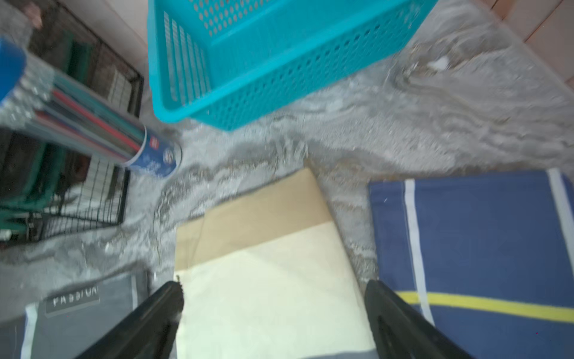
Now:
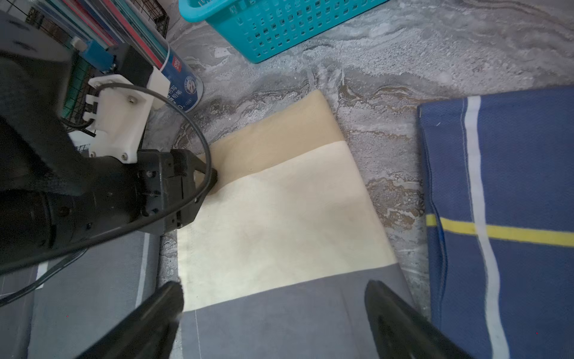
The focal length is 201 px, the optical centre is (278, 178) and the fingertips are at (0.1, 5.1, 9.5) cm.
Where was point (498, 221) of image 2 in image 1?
[436, 289]
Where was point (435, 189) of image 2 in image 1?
[384, 263]
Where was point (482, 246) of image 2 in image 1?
[423, 313]
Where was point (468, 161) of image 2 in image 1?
[410, 235]
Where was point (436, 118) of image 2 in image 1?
[383, 195]
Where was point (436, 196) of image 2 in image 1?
[386, 268]
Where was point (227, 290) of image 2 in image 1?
out of view
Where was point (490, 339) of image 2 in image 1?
out of view
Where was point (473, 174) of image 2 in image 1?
[414, 247]
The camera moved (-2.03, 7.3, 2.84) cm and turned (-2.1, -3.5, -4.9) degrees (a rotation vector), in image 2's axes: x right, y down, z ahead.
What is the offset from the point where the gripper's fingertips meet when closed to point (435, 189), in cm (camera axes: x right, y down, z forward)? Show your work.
Same point in image 1: (384, 263)
Lens distortion: small, but non-square pixels can throw off triangulation
Depth ≈ 17.3 cm
Right of the camera = (x − centre x) × depth ÷ focal length = (435 − 278) × 17.3 ÷ 201 = 13.5 cm
Down from the camera = (y − centre y) × depth ÷ focal length = (189 − 178) × 17.3 ÷ 201 = 0.9 cm
Offset = (right, down, depth) − fingertips = (13.5, 0.9, 17.3) − (0.1, 5.1, 9.5) = (13.4, -4.2, 7.8) cm
Would the fingertips close on that exact spot? no
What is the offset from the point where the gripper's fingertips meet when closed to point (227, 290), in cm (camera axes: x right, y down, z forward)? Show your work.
Same point in image 1: out of view, so can't triangulate
Depth ≈ 22.2 cm
Right of the camera ≈ -5.7 cm
Down from the camera ≈ 11.6 cm
Offset = (right, down, depth) − fingertips = (-5.7, 11.6, 22.2) − (0.1, 5.1, 9.5) = (-5.8, 6.5, 12.7) cm
Would the fingertips close on that exact spot? no
